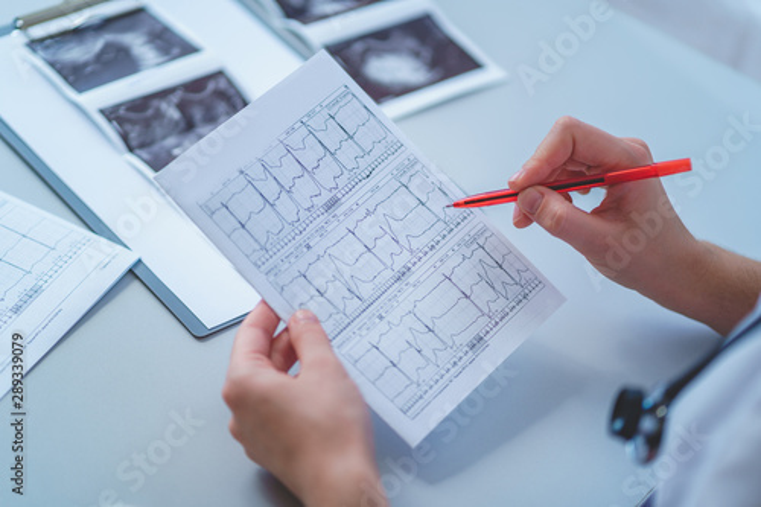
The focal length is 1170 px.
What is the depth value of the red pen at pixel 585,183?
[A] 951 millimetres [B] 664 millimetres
[B]
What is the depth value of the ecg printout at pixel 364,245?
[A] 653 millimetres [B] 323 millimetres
[A]
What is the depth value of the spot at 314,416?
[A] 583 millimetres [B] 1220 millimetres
[A]
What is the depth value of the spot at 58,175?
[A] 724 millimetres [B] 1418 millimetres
[A]
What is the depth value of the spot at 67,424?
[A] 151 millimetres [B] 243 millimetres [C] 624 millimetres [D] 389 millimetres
[C]
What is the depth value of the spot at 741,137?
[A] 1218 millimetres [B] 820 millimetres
[B]
